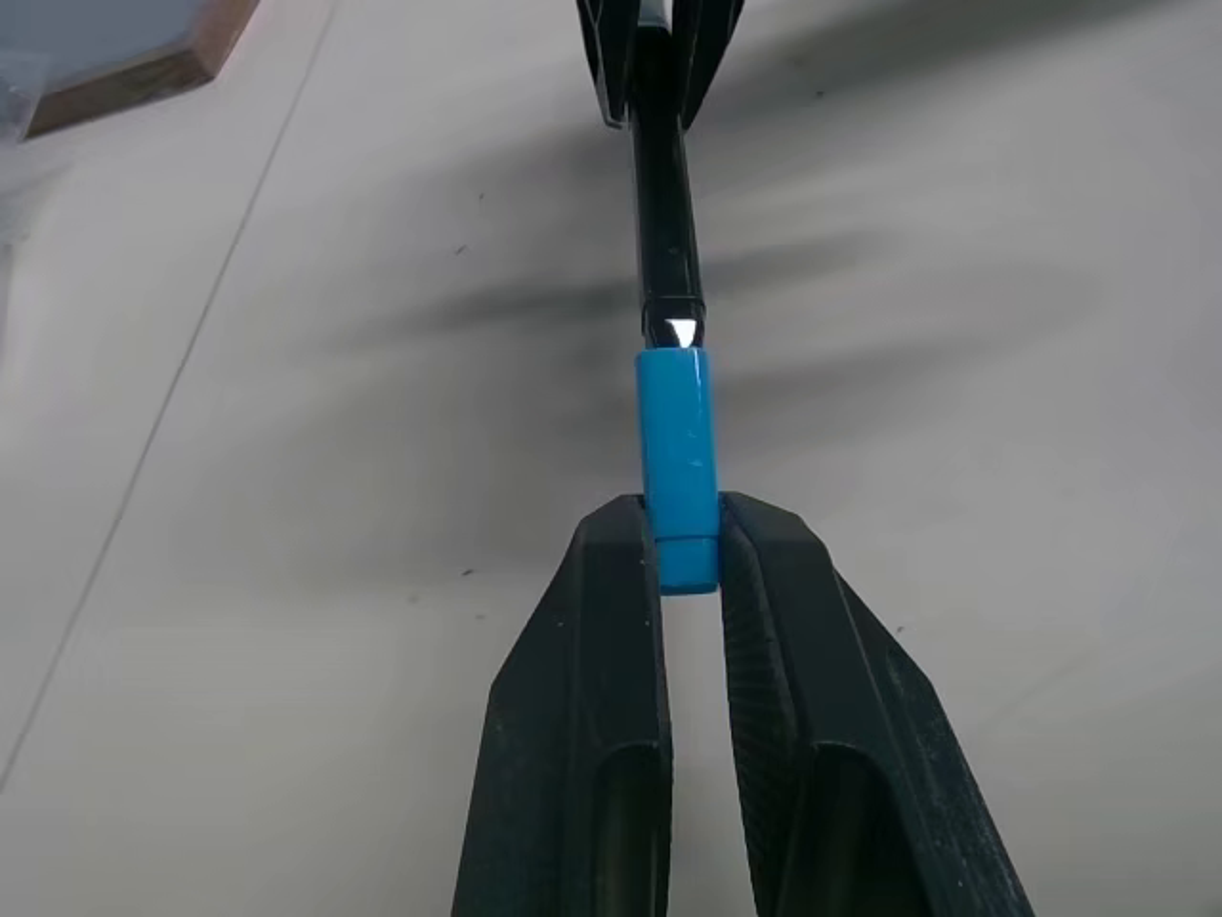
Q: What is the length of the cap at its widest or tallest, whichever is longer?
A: 0.034 m
